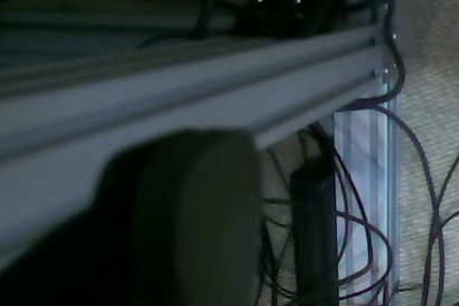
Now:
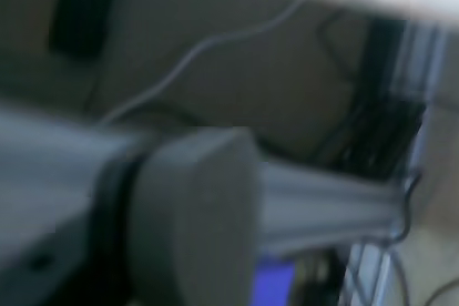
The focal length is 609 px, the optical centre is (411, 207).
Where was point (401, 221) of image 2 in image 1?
[391, 68]
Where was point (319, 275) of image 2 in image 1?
[310, 156]
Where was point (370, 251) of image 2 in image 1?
[360, 115]
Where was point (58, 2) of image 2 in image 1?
out of view
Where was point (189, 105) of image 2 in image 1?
out of view
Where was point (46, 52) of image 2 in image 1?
out of view
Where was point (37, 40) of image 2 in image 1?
out of view
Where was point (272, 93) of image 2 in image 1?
out of view
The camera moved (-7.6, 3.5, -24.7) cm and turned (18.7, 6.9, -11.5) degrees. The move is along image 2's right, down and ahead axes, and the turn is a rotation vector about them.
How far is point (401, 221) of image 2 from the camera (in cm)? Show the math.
In image 1: (391, 68)
Lens distortion: small
Corrected for the turn = (391, 68) rotated by (-18.7, -6.9, 11.5) degrees = (326, 259)
Shift in x = 326 - 401 = -75 px
Pixels from centre = 326 - 411 = -85 px
Depth = (focal length × move right - pixels from centre × move ahead) / shift = (609 × (-7.6) - (-85) × (-24.7)) / (-75) = (-4628.4 - 2099.5) / (-75) = -6727.9 / (-75) = 89.7 cm
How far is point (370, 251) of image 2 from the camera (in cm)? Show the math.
In image 1: (360, 115)
Lens distortion: small
Corrected for the turn = (360, 115) rotated by (-18.7, -6.9, 11.5) degrees = (284, 298)
Shift in x = 284 - 370 = -86 px
Pixels from centre = 284 - 411 = -127 px
Depth = (focal length × move right - pixels from centre × move ahead) / shift = (609 × (-7.6) - (-127) × (-24.7)) / (-86) = (-4628.4 - 3136.9) / (-86) = -7765.3 / (-86) = 90.3 cm
